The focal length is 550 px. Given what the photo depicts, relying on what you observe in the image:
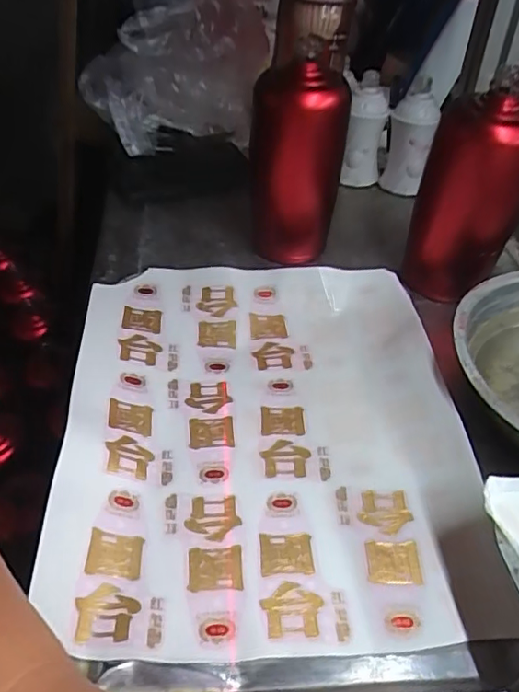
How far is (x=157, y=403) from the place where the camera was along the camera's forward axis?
40.2 centimetres

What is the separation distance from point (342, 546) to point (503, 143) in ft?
1.047

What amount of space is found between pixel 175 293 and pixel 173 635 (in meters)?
0.275

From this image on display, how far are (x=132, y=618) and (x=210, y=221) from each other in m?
0.438

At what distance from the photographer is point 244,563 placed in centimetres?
32.3

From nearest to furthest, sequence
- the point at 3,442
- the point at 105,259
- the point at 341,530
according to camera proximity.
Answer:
the point at 341,530, the point at 105,259, the point at 3,442

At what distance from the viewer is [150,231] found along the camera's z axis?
1.907ft

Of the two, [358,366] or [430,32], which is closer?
[358,366]

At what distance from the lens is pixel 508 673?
0.279m

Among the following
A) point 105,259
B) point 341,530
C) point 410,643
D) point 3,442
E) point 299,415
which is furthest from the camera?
point 3,442

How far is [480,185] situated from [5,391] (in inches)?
24.09

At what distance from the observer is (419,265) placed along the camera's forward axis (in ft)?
1.703

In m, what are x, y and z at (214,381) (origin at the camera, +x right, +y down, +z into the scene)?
(-0.034, 0.027, 0.428)

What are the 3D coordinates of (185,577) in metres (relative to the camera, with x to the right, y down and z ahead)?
(-0.042, 0.131, 0.313)

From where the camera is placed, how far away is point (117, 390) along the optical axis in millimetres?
395

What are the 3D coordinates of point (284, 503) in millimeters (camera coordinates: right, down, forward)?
(16, 101, 355)

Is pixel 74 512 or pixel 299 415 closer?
pixel 74 512

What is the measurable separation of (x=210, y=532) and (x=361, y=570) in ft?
0.301

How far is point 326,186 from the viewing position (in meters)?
0.530

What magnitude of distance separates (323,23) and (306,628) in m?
0.547

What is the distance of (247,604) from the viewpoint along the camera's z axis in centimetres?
30.5

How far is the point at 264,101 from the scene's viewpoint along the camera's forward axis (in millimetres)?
476

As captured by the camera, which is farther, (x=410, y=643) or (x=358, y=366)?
(x=358, y=366)
